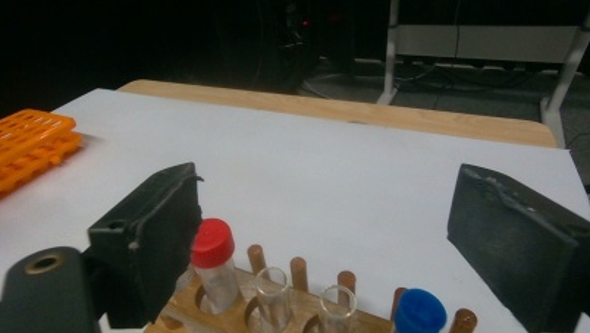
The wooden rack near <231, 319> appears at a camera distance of 154 millimeters.
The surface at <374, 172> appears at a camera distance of 360 millimeters.
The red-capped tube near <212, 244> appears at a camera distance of 134 millimeters.
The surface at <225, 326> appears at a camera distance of 152 millimeters.
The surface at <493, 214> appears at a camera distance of 76 millimeters.
